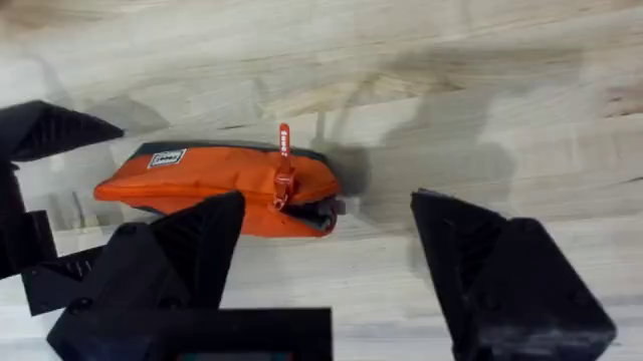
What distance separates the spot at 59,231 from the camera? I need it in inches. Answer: 17.7 in
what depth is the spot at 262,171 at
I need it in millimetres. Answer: 317 mm
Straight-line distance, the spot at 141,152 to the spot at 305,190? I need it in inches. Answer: 8.1 in
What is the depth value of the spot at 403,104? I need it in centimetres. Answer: 35.8 cm
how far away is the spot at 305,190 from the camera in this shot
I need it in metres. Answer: 0.310 m
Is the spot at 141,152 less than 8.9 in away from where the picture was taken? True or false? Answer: False
